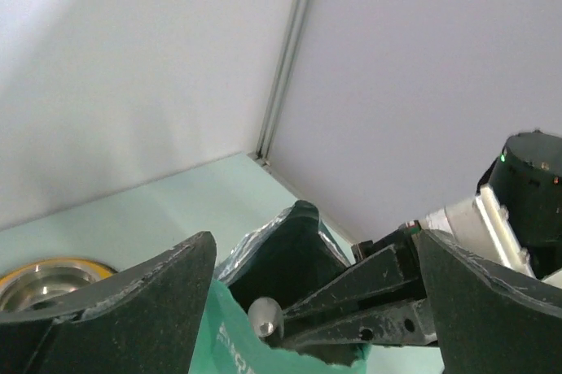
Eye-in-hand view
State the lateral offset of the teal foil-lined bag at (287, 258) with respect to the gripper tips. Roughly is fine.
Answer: Should be 1 in to the left.
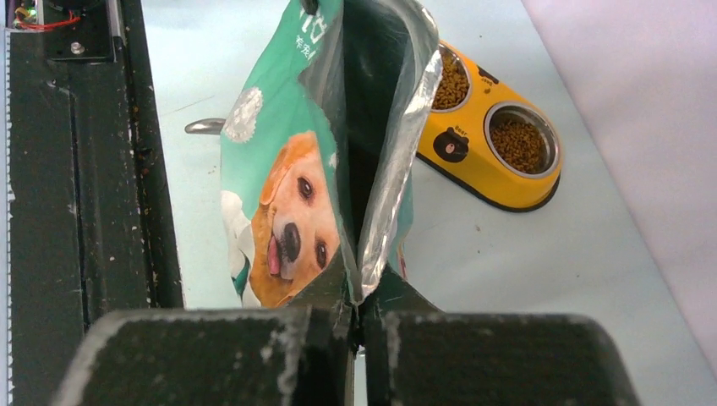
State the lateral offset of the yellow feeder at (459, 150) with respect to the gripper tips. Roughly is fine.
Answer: Should be 6 in to the right.
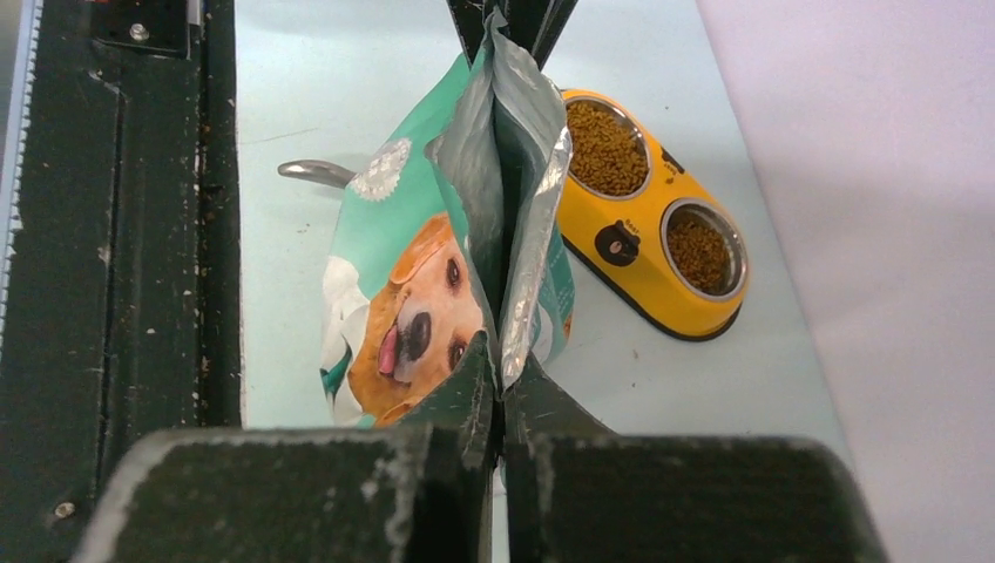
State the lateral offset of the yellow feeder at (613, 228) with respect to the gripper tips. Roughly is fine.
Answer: Should be 5 in to the right.
